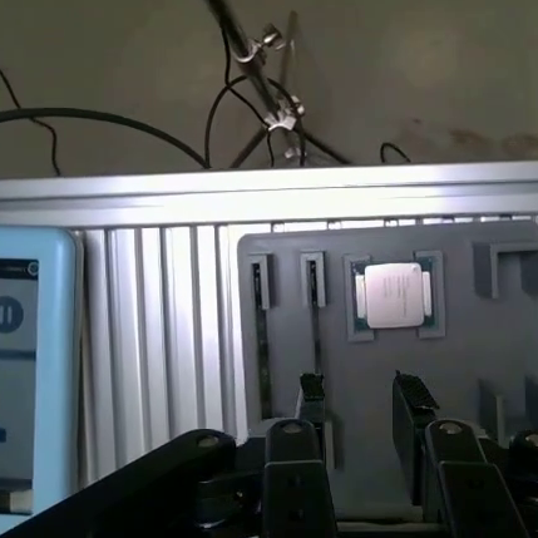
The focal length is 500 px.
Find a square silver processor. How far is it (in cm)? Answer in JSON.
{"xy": [393, 291], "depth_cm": 32.4}
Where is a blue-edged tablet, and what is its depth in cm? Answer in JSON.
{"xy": [0, 285], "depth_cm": 31.4}
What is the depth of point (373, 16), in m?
1.18
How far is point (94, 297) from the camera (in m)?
0.35
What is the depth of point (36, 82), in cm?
116.9
